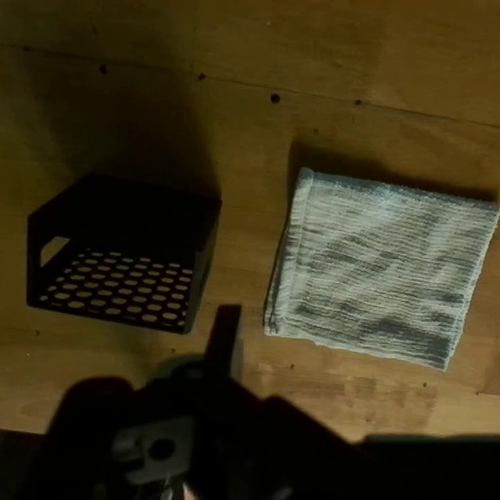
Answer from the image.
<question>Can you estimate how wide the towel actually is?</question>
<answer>21.2 cm</answer>
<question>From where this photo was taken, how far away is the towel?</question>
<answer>52.8 cm</answer>
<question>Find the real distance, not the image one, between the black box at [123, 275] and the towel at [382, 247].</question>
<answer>25.8 cm</answer>
